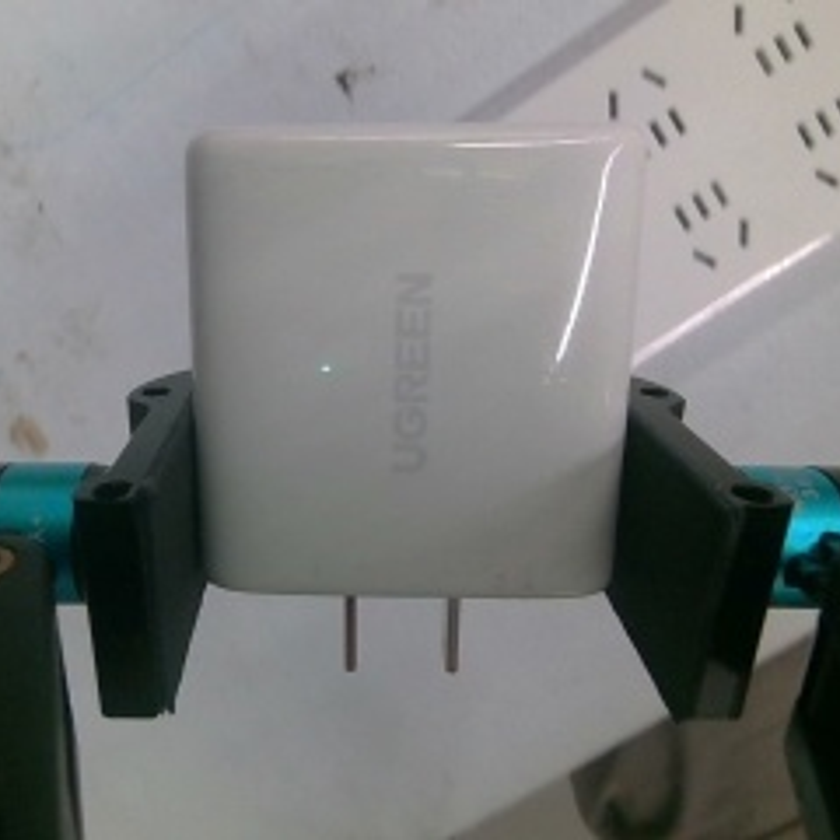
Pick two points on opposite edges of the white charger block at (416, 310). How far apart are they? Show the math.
Physical span ≈ 5.3 cm
Edges: (416, 127), (416, 593)
Span in the image = 593 - 127 = 466 px
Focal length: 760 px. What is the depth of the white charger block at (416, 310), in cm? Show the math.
Distance from the camera = focal length * physical span / span in the image = 760 * 5.3 / 466 = 8.6 cm
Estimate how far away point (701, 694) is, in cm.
7.6
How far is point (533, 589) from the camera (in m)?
0.092
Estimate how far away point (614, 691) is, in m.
0.284
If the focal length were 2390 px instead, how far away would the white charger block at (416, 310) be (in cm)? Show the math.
Distance from the camera = focal length * physical span / span in the image = 2390 * 5.3 / 466 = 27.2 cm
